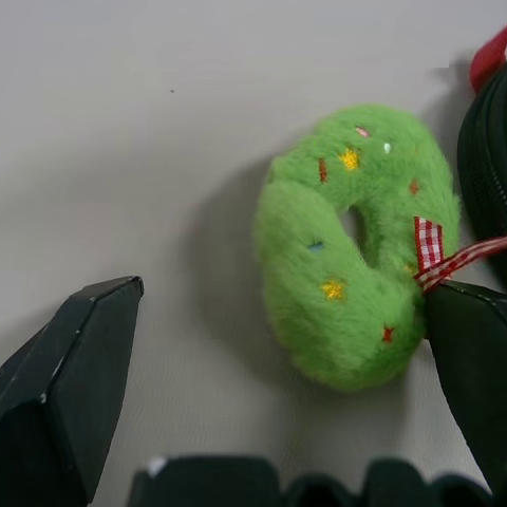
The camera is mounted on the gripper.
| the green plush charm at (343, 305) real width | 42mm |
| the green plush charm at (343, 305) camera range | 92mm |
